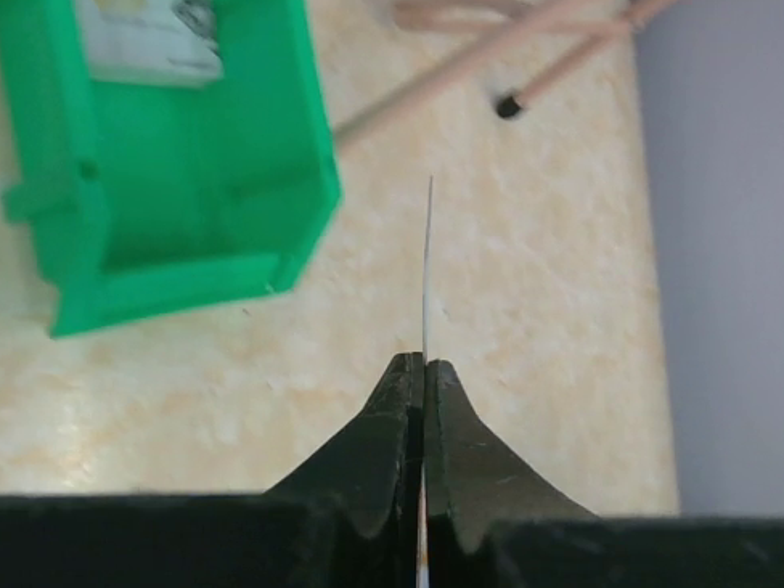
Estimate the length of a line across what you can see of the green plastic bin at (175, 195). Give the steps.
Real size ≈ 12.8 cm
Opposite edges: (13, 123), (313, 64)
Apparent size = √((313 - 13)² + (123 - 64)²) = 306 px
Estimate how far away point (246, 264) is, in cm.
32.3
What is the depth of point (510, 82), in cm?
59.3
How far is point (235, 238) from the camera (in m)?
0.36
